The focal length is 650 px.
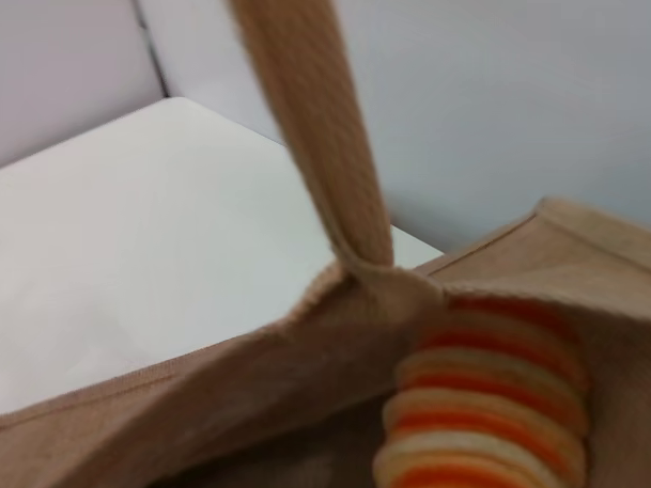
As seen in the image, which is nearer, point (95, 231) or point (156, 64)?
point (95, 231)

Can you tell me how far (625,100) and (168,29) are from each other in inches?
23.69

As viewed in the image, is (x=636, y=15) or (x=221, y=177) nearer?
(x=636, y=15)

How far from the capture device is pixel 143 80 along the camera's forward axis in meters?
0.882

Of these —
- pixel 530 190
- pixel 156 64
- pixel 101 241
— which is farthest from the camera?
pixel 156 64

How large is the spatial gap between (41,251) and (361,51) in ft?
1.185

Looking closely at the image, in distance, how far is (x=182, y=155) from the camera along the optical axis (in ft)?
2.436

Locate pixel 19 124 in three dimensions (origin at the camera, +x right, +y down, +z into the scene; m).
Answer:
(-0.378, -0.148, 0.810)

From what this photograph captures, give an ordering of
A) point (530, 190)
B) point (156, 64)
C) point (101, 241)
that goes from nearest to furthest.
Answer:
point (530, 190)
point (101, 241)
point (156, 64)

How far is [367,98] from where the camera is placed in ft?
1.722

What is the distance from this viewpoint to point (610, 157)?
372mm

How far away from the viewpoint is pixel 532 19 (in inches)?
14.18

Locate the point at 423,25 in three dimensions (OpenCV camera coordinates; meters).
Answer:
(0.065, -0.144, 0.428)

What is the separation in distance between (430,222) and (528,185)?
130 millimetres

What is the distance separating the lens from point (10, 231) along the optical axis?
2.198 feet

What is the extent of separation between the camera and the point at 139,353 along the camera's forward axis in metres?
0.478

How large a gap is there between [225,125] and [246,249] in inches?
10.92

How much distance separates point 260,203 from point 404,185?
14.9cm

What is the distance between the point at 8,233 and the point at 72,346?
0.752 feet

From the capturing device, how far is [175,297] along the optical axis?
1.723 ft

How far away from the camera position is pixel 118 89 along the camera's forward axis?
0.866 m

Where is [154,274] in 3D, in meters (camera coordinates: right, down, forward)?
(-0.147, 0.027, 0.557)

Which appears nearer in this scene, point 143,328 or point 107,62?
point 143,328
